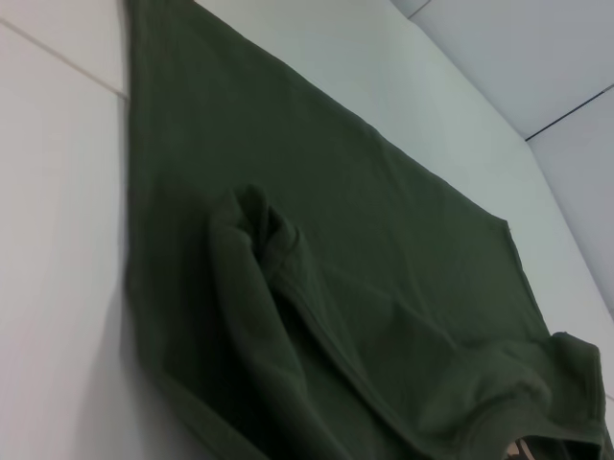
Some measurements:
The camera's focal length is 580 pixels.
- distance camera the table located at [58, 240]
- Roughly 22.9 cm from the viewpoint.
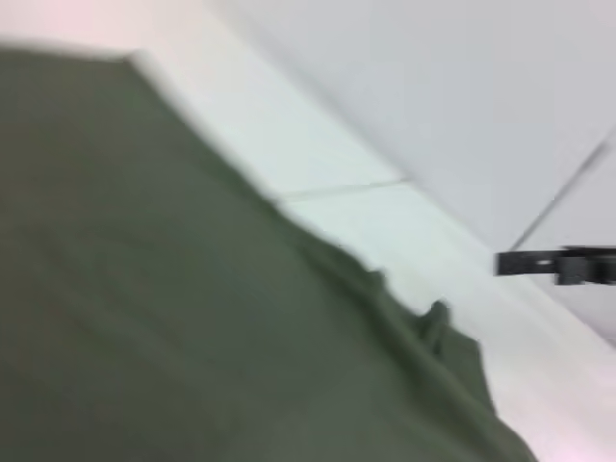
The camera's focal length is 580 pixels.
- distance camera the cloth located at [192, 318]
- Roughly 42.0 cm from the viewpoint.
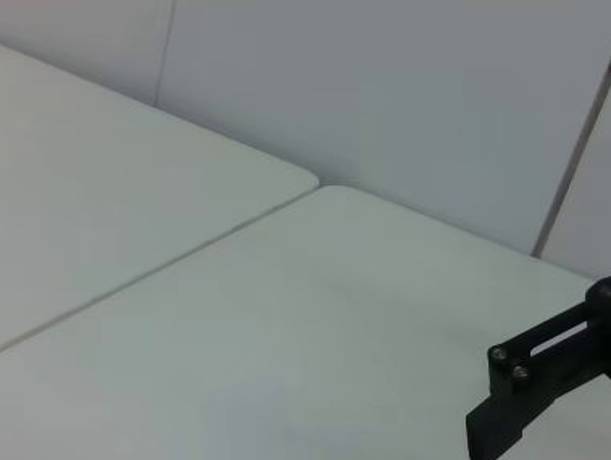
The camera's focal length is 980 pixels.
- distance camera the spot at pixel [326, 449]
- Roughly 49.2 cm from the viewpoint.
